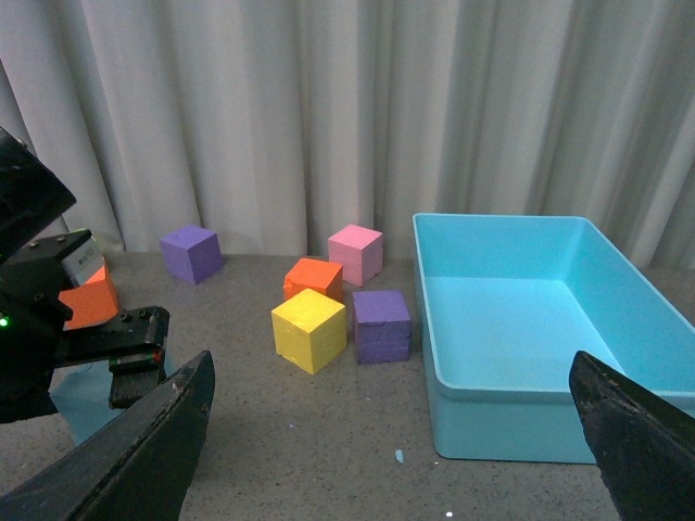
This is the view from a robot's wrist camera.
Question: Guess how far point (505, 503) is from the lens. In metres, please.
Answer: It's about 0.35 m away.

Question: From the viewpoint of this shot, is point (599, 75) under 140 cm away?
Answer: yes

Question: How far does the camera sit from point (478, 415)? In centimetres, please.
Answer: Around 34 cm.

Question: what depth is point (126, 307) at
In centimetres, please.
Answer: Close to 59 cm.

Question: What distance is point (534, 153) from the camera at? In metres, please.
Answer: It's about 0.62 m away.

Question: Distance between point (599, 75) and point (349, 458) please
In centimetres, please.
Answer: About 61 cm apart.

